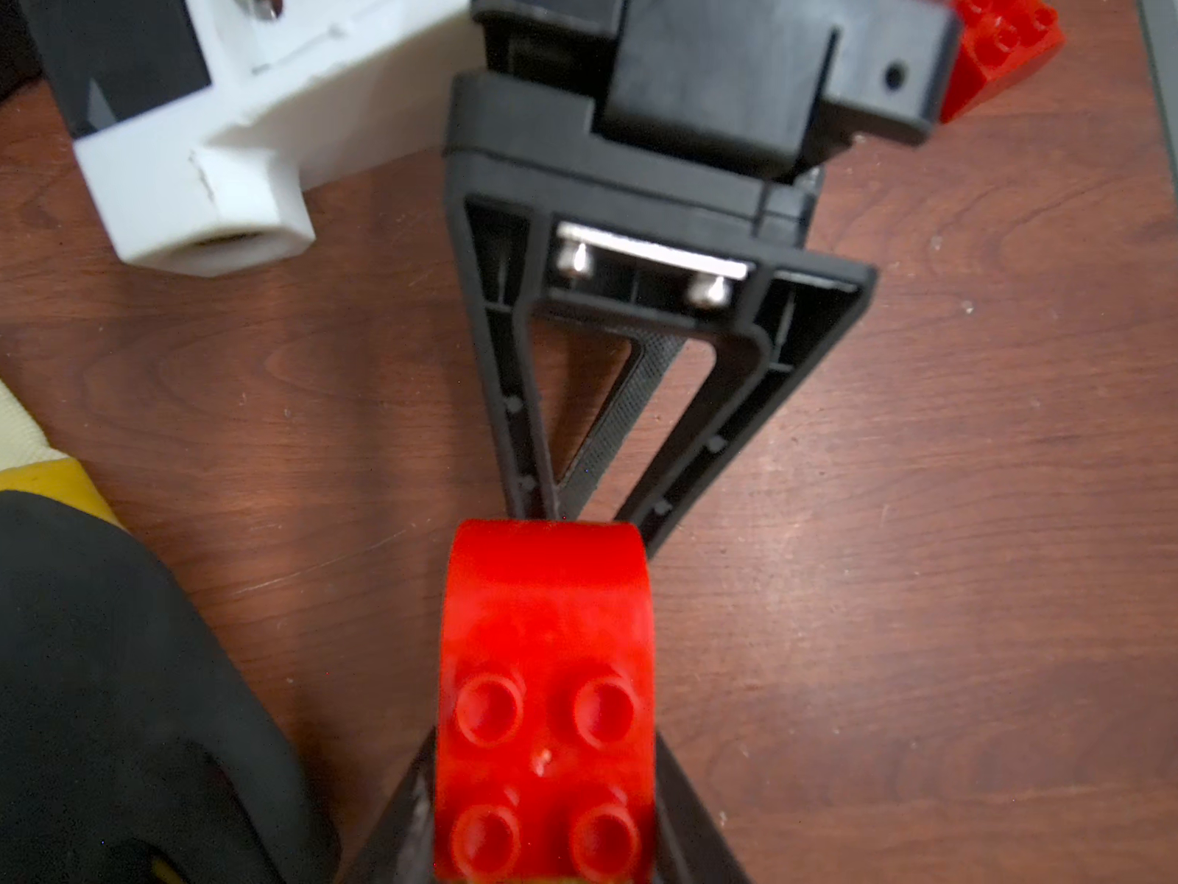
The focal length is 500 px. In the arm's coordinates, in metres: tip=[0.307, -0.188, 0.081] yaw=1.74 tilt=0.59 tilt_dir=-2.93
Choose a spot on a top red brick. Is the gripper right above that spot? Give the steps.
Top red brick: at (543, 650)
Where the gripper would land: (547, 736)
Error right in the picture ≈ 0.000 m
Error up in the picture ≈ 0.020 m
Picture right, in the arm's axes = (cos(yaw), sin(yaw)) = (cos(1.74), sin(1.74)) = (-0.168, 0.986)
Picture up, in the arm's axes = (-sin(yaw), cos(yaw)) = (-0.986, -0.168)
Move = error right × picture right + error up × picture up = 0.000 × (-0.168, 0.986) + 0.020 × (-0.986, -0.168) = (-0.020, -0.003) m
Target = tip + move = (0.307, -0.188) + (-0.020, -0.003) = (0.287, -0.191) m
Length of the move = √((-0.020)² + (-0.003)²) = 0.02022 m
Lined up (within 0.02 m)? 0.02022 ≥ 0.02, so no
